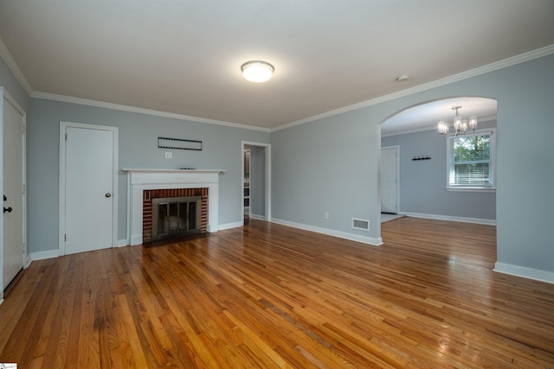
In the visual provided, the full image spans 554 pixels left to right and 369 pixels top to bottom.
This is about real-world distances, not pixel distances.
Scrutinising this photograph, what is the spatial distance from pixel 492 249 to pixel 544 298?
5.81ft

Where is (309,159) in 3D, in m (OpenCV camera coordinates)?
(0.73, -0.57, 5.29)

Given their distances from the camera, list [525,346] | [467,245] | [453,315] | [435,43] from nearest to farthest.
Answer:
[525,346] < [453,315] < [435,43] < [467,245]

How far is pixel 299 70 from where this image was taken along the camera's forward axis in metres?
2.89

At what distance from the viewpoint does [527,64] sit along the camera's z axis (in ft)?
8.65

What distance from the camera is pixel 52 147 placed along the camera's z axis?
3576 millimetres

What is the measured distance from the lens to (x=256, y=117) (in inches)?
201

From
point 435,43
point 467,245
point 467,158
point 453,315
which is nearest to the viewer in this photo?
point 453,315

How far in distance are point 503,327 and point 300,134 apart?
4490 mm

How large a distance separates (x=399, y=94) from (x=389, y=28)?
5.97 ft

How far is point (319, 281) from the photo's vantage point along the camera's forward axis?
2691mm

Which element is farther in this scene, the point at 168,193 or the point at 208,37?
the point at 168,193

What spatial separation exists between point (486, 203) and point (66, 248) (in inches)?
343

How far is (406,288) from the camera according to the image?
8.25ft

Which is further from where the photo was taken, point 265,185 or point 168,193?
point 265,185

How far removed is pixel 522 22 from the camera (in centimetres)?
206

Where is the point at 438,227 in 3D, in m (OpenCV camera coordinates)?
(3.76, 1.01, 5.44)

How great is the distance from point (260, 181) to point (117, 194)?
359 centimetres

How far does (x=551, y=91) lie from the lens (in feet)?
8.25

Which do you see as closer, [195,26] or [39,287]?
[195,26]

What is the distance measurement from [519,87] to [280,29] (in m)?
2.85

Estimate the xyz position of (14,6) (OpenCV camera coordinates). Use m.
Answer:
(-2.01, -1.37, 1.79)

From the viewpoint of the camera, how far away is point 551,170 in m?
2.53
